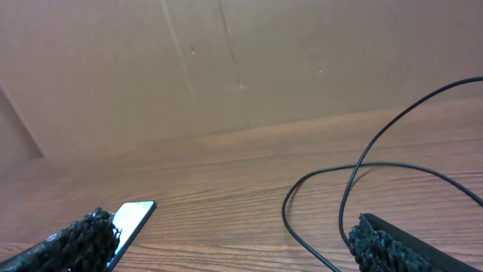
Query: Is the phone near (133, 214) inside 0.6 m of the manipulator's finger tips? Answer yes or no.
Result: yes
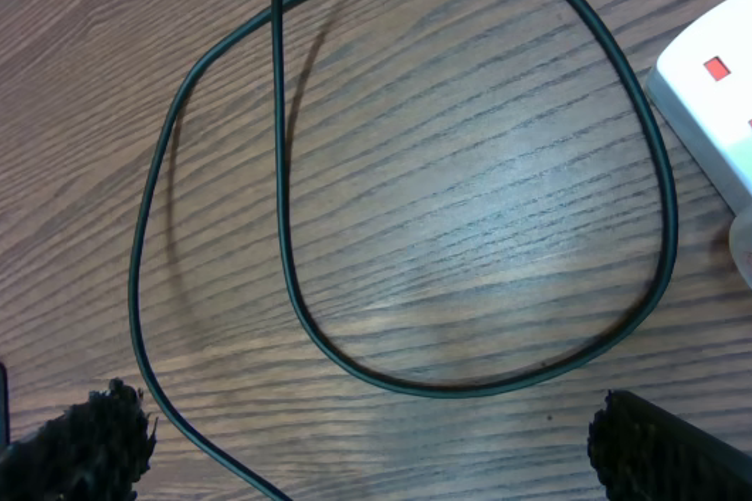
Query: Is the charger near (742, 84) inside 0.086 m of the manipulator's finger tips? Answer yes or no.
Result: no
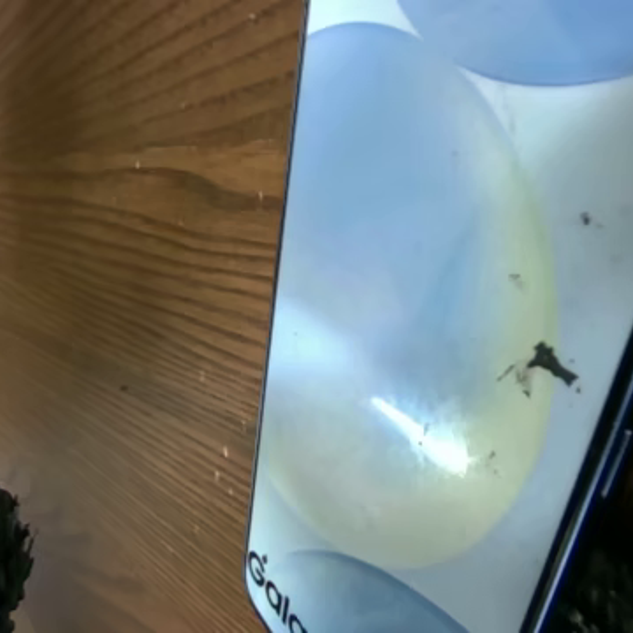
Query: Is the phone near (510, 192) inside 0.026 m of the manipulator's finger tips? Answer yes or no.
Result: no
